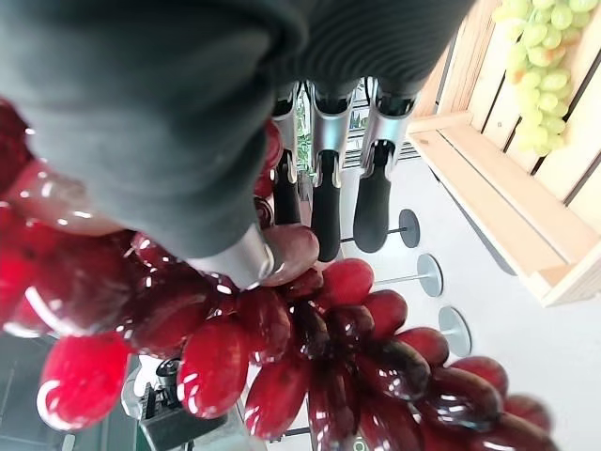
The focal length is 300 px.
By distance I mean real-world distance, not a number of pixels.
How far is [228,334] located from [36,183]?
7.9cm

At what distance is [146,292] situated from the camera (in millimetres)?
110

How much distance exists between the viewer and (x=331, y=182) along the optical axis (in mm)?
155

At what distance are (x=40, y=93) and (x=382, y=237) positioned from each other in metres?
0.154

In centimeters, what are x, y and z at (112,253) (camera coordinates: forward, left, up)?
(10.1, 5.9, -0.5)

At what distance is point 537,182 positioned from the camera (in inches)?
14.75

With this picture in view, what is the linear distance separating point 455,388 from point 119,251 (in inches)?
5.26

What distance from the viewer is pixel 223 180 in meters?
0.064

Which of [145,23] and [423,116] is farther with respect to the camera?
[423,116]

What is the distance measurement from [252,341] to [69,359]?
0.072m

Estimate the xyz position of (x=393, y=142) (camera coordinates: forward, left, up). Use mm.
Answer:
(132, -48, 43)

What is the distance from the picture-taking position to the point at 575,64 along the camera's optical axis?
0.987ft

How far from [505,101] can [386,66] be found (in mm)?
453

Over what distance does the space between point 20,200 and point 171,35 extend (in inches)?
3.01

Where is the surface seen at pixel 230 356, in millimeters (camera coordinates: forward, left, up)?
(114, 21, -45)

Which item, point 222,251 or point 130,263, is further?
point 130,263

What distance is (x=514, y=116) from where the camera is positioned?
39.9cm

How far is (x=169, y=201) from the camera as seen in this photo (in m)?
0.063

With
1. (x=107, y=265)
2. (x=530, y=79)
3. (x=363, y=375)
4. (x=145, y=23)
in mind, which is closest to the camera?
(x=145, y=23)

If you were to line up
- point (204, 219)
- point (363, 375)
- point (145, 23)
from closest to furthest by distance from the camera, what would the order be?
1. point (145, 23)
2. point (204, 219)
3. point (363, 375)

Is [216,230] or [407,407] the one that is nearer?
[216,230]

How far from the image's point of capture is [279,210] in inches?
5.94

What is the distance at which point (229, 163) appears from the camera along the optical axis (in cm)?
6.3
